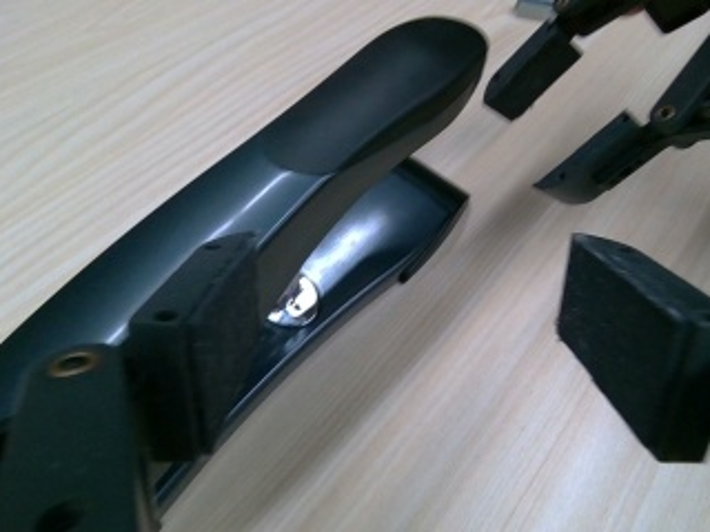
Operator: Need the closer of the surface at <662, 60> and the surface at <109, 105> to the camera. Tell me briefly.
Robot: The surface at <109, 105>.
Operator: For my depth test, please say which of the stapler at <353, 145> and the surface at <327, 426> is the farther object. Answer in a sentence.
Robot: The surface at <327, 426>, it's more distant.
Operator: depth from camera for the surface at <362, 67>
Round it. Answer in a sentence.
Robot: It's roughly 15 cm from the lens.
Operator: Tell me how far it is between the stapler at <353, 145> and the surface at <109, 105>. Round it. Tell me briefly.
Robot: Just about 20 cm.
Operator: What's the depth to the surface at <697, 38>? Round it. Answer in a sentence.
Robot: That's 34 cm.
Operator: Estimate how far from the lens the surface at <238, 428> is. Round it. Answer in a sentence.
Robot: The camera is 18 cm from the surface at <238, 428>.
